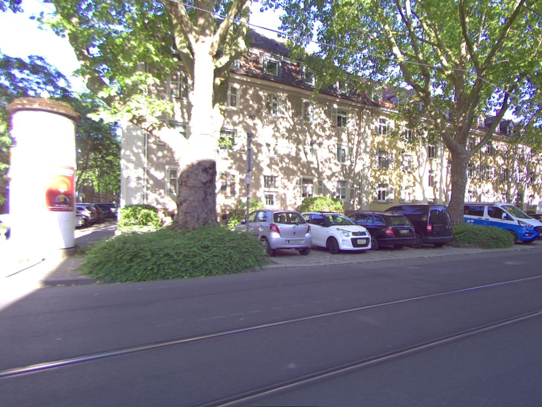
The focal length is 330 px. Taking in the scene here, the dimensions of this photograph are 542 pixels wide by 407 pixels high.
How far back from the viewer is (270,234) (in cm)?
1043

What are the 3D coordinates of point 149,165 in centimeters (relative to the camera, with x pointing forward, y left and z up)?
(2074, 734, 223)

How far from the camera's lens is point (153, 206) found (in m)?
20.8

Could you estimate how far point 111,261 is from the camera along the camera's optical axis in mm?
7436

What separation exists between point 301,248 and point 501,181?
39264 mm

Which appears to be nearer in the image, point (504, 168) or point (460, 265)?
point (460, 265)

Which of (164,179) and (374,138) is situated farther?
(374,138)

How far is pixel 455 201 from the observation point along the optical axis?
16.2m

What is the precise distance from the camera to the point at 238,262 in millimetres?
8476

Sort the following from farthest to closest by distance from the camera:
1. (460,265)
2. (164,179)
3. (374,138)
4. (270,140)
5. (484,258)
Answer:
(374,138) → (270,140) → (164,179) → (484,258) → (460,265)

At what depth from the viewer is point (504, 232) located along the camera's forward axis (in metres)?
15.0

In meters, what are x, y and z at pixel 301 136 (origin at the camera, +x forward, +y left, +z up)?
(25.86, -2.42, 4.99)

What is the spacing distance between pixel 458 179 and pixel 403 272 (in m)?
10.5

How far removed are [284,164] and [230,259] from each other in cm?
1739

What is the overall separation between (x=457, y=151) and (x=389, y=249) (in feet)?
24.2

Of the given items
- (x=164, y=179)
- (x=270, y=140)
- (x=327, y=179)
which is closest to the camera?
(x=164, y=179)

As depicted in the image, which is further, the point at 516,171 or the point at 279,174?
the point at 516,171

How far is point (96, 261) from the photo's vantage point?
759 centimetres

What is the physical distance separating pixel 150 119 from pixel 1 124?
9.27m

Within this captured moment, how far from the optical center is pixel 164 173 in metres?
21.1

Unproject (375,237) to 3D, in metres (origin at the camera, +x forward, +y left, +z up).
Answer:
(11.60, -3.71, -1.16)

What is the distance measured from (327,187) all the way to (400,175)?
8995 mm

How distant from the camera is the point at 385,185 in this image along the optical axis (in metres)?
30.5
